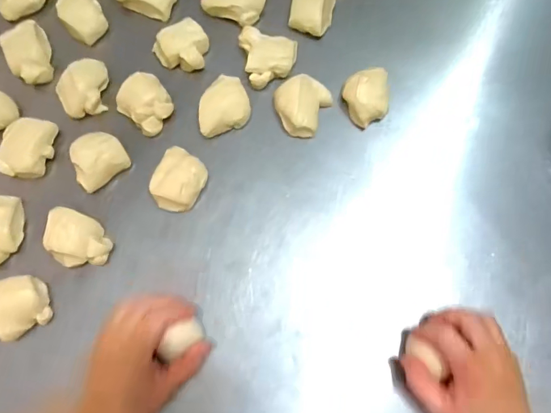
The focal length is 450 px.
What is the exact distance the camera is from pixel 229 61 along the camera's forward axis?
1.968 feet

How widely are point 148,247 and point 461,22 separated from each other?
20.01 inches

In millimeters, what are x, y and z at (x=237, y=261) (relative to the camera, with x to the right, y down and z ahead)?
(-42, 61, 501)

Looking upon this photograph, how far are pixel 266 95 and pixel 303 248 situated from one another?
0.630 ft

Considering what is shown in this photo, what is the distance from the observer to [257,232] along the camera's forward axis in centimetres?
50.9

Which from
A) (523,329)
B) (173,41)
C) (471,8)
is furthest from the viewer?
(471,8)

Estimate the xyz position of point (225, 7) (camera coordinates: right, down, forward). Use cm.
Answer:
(-6.2, -24.5, 56.0)

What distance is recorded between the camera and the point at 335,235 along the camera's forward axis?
0.513 m

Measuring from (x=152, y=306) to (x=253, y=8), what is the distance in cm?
37.6

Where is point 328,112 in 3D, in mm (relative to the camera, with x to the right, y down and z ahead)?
(64, -113, 549)

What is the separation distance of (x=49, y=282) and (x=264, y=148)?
0.914 feet

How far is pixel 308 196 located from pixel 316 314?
13.2 centimetres

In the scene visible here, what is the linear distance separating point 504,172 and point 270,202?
27.7 cm

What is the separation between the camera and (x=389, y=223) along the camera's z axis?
0.515m

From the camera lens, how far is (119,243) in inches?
19.87

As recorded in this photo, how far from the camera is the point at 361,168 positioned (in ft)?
1.751

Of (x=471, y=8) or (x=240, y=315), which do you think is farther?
(x=471, y=8)

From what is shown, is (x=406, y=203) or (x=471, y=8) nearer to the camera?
(x=406, y=203)

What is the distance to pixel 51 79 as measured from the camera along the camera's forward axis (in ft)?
1.827

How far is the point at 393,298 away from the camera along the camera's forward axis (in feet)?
1.636

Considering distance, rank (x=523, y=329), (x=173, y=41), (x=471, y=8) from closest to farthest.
(x=523, y=329), (x=173, y=41), (x=471, y=8)

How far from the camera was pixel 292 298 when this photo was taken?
49.5 centimetres
